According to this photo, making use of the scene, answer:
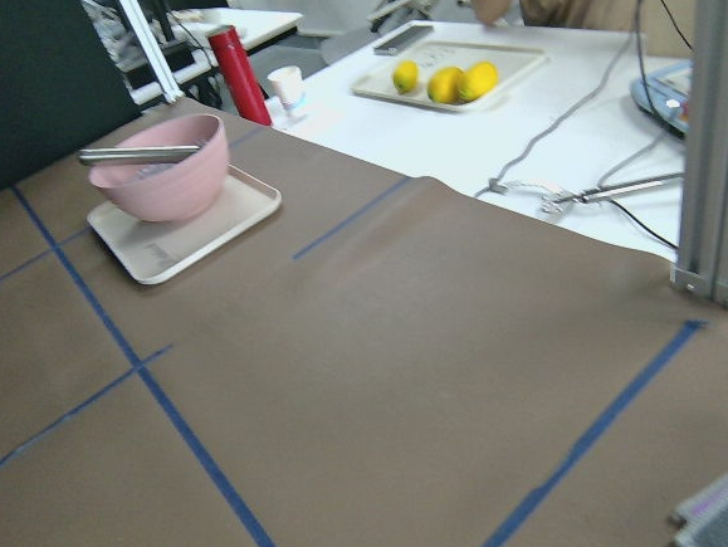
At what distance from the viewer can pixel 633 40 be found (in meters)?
1.12

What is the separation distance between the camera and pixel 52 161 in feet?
4.03

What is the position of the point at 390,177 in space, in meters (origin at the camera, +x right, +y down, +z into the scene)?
(0.035, -0.127, 0.772)

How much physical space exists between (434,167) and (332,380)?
536 millimetres

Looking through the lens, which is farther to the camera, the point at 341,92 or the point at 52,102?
the point at 341,92

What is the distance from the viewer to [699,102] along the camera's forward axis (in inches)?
15.05

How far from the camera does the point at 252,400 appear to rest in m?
0.53

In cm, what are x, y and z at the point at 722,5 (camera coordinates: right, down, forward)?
(21.1, -15.8, 34.0)

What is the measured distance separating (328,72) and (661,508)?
4.361 ft

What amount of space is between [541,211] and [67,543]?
2.128 feet

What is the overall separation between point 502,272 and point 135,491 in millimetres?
384

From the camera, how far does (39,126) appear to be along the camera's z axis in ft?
3.92

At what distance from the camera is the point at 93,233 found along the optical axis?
90.2cm

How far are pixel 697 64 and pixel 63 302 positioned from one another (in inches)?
29.25

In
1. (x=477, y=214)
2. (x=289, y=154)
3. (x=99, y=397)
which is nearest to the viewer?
(x=99, y=397)

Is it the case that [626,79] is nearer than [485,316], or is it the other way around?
[485,316]

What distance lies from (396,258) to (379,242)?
0.137ft

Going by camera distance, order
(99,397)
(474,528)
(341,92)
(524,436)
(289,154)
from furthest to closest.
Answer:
(341,92), (289,154), (99,397), (524,436), (474,528)

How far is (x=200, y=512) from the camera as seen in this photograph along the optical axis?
1.492 ft

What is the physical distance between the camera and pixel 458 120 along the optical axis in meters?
1.07

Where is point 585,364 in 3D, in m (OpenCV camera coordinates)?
(0.175, 0.072, 0.458)

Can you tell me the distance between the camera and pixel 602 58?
1.10 metres

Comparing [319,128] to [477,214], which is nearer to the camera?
[477,214]
